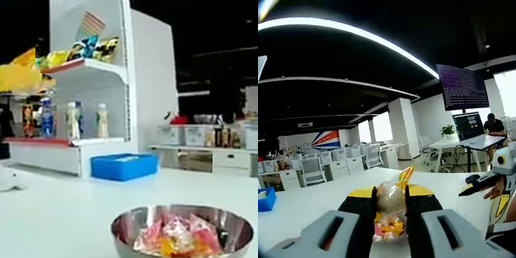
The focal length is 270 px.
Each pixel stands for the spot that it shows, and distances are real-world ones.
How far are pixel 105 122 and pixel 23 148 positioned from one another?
522 mm

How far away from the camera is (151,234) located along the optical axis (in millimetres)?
357

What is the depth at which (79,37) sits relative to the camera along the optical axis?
64.43 inches

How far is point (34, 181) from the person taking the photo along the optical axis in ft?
3.48

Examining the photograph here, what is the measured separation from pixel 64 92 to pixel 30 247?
127.9 centimetres

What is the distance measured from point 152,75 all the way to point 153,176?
2.50 meters

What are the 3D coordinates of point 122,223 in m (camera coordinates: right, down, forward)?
(-0.007, 0.140, 0.382)

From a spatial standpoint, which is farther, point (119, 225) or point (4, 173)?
point (4, 173)

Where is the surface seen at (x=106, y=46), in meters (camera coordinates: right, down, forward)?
(-0.106, -0.450, 1.398)

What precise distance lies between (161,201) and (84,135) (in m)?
0.84

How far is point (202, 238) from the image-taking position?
1.060ft

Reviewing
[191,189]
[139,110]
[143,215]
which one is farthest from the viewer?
[139,110]

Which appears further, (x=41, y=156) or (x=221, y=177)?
(x=41, y=156)

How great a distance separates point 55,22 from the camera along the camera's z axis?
70.85 inches

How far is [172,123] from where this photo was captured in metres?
3.07

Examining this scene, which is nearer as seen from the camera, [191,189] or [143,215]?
[143,215]

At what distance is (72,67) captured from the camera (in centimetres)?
122.4

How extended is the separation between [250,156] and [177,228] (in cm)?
222.4

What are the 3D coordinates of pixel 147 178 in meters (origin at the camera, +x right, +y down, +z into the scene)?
(0.081, 0.210, 1.124)

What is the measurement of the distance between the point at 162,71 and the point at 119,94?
2.43 metres

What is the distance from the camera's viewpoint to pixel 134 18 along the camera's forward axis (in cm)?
331.5

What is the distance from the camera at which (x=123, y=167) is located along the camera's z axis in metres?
1.07

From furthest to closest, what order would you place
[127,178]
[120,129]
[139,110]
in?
[139,110]
[120,129]
[127,178]
